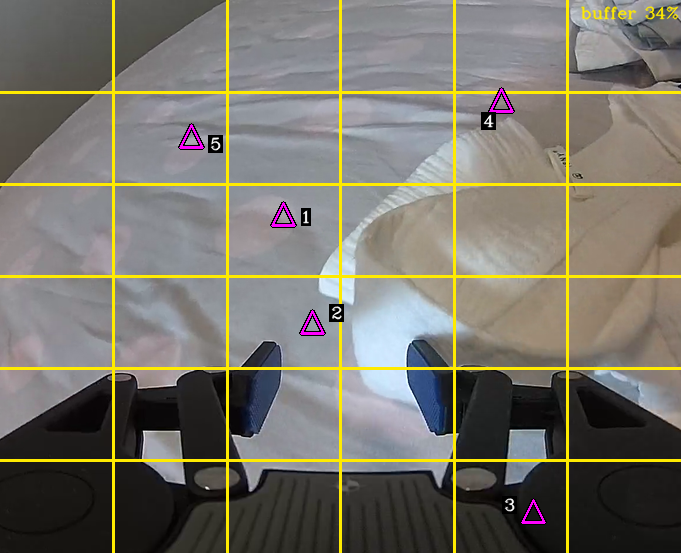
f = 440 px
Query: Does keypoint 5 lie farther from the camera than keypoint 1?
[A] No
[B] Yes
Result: [B]
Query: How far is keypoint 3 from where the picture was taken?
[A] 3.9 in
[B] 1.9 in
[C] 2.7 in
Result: [B]
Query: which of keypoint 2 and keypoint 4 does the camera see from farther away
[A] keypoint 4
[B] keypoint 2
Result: [A]
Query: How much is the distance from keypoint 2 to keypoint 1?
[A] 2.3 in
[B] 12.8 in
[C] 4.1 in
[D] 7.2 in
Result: [C]
